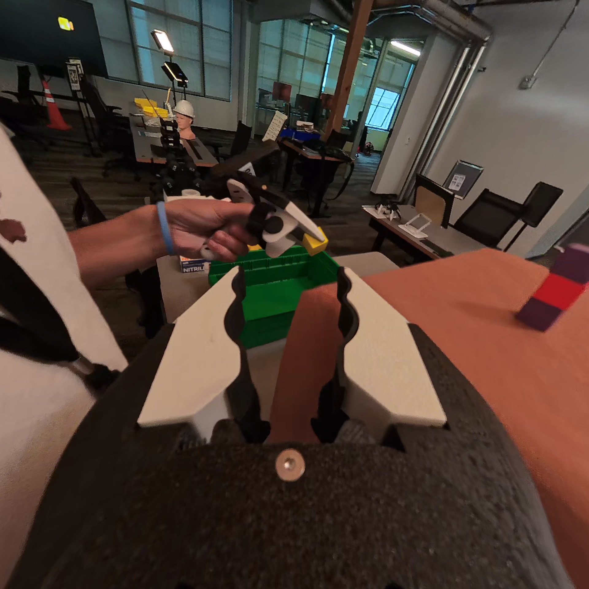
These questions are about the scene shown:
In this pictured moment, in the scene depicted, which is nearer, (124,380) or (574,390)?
(124,380)

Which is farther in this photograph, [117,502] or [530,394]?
[530,394]

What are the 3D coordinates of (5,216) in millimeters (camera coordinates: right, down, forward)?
(-187, -50, 160)

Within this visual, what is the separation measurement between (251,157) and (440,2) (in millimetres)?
4598

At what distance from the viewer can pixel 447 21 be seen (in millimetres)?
3259

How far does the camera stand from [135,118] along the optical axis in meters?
3.62

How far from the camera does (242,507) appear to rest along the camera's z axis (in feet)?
0.14

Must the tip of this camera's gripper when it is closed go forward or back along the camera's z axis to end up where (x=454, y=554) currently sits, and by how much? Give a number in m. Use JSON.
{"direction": "back", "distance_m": 0.113}

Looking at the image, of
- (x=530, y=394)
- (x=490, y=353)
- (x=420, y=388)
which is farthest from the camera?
(x=490, y=353)

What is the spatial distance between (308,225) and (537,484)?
0.29 metres

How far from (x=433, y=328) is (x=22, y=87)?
19.527 ft

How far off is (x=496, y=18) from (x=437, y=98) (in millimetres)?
1035

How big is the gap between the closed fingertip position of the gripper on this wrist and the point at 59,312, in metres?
0.18

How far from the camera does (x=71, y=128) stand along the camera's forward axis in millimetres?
4723

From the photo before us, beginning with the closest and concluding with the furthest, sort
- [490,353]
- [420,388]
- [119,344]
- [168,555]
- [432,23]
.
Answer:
[168,555] → [420,388] → [490,353] → [119,344] → [432,23]

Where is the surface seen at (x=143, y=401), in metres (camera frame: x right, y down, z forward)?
(-0.040, 0.028, 0.065)

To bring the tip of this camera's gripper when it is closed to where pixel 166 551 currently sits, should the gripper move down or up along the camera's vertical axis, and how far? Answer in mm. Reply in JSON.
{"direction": "down", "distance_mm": 56}

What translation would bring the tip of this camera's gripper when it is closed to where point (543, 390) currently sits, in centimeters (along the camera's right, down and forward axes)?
(15.9, 7.6, 0.5)

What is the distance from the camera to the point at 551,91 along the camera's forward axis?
127.89 inches

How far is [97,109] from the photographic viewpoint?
10.367 feet

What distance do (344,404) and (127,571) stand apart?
55 mm

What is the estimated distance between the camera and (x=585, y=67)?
9.748 feet

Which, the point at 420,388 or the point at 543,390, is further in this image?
the point at 543,390

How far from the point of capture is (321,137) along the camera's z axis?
4075 mm

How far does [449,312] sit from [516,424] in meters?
0.12

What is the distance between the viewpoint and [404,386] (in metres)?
0.07

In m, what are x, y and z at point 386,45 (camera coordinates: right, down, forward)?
(1.591, -4.320, 4.293)
